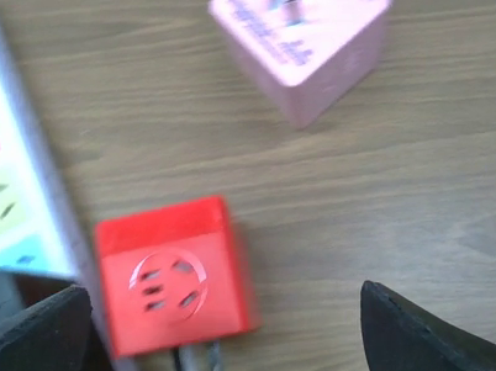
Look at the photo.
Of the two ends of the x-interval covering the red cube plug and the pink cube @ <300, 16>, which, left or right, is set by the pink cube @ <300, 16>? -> right
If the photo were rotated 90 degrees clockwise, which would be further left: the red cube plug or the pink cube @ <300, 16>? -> the red cube plug
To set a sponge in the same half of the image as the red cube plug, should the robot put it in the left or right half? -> left
